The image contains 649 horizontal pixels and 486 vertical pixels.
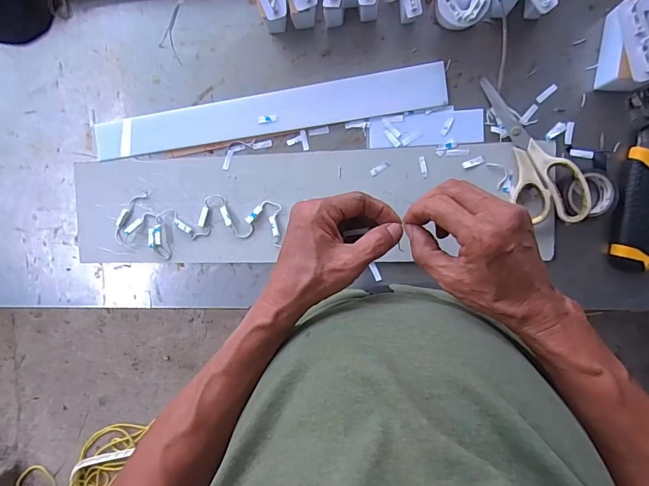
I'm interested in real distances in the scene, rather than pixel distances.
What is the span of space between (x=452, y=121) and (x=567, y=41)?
0.154m

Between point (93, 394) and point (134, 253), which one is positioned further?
point (93, 394)

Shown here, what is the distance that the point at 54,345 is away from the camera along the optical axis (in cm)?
136.5

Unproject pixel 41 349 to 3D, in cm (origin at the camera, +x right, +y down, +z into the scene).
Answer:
(-103.6, 39.0, 137.7)

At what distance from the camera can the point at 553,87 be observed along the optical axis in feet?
1.509

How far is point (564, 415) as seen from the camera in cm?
27.6

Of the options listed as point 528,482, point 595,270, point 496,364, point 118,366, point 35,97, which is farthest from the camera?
point 118,366

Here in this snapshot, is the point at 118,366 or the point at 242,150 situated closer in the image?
the point at 242,150

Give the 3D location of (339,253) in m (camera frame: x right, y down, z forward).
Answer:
(0.011, 0.008, 0.317)

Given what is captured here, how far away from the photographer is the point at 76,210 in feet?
1.711

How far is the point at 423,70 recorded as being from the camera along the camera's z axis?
1.523 feet

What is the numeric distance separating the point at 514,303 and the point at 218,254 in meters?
0.353

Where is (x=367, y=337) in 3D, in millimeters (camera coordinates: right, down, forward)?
(32, 71, 294)

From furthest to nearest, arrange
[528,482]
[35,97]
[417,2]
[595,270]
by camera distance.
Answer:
[35,97], [595,270], [417,2], [528,482]

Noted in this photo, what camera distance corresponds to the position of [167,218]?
508 mm

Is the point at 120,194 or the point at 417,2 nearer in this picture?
the point at 417,2

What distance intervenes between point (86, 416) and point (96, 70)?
1.324 meters

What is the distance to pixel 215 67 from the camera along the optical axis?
1.636 ft

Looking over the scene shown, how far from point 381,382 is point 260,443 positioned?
0.095 meters

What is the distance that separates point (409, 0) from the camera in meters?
0.427

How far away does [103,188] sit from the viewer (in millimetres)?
514

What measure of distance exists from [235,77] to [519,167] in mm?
363

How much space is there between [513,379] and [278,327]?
176 mm
